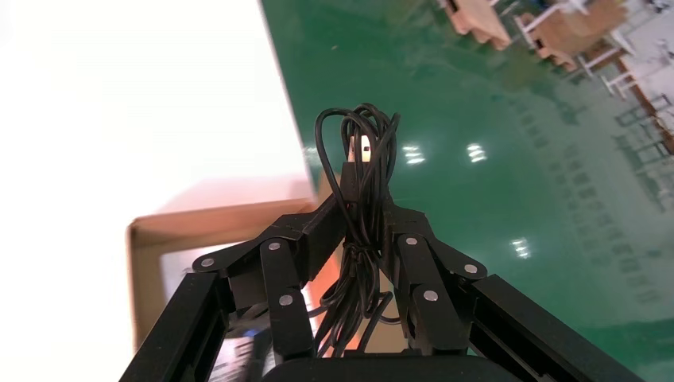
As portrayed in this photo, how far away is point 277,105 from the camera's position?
469mm

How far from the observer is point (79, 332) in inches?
10.27

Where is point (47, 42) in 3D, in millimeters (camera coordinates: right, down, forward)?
(-275, -143, 323)

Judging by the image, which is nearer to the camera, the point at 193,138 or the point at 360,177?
the point at 360,177

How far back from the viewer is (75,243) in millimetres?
279

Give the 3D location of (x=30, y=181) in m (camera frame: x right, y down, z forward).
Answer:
(-0.248, -0.011, 0.276)

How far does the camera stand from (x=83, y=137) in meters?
0.311

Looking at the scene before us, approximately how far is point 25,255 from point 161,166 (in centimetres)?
12.7

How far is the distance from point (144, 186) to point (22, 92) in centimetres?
12.3

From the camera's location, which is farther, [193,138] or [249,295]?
[193,138]

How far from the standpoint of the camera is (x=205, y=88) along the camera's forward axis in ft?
1.341

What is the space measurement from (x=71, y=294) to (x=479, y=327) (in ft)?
0.994

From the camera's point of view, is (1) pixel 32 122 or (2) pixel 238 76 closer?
(1) pixel 32 122

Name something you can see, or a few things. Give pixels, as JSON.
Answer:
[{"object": "bundled cable", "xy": [361, 159]}]

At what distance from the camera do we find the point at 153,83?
37.2cm

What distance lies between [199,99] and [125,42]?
9.2 centimetres

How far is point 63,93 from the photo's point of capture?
314 millimetres

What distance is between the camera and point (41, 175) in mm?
282
